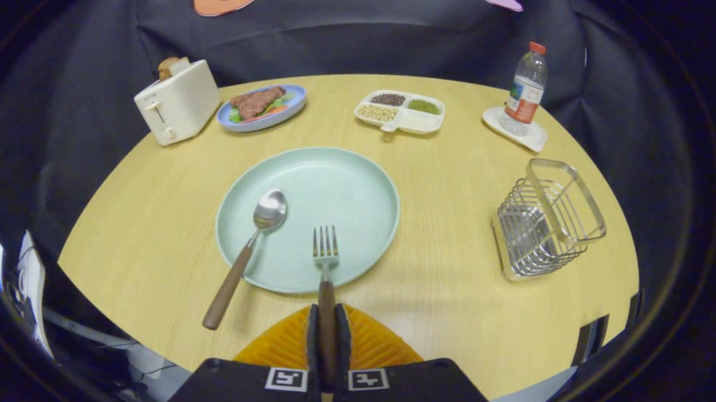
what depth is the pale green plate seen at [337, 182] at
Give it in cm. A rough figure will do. Along the camera's viewing axis, the pale green plate seen at [337, 182] is 30 centimetres out.
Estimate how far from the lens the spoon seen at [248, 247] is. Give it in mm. The z-distance from the camera to the spoon seen at [248, 247] is 217 millimetres.
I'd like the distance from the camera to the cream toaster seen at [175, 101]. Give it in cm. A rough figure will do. The cream toaster seen at [175, 101] sits 32 centimetres from the camera.
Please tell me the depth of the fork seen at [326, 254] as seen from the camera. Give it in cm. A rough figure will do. The camera is separated from the fork seen at [326, 254] by 23 centimetres.
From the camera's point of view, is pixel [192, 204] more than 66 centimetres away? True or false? false
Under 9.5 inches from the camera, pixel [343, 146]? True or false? false
